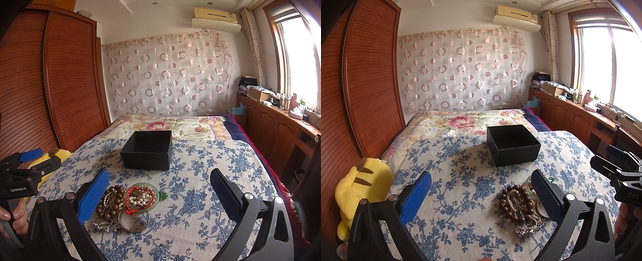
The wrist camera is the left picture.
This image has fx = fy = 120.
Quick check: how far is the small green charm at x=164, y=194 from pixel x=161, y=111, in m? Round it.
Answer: It comes to 2.11 meters.
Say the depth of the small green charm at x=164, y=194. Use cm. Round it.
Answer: I'd estimate 23 centimeters.
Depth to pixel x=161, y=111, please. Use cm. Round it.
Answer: Somewhere near 227 centimeters.
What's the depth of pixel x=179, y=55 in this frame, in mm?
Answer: I'd say 1761 millimeters.
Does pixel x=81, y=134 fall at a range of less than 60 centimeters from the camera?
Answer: No.
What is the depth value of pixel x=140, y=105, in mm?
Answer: Looks like 2270 millimeters.
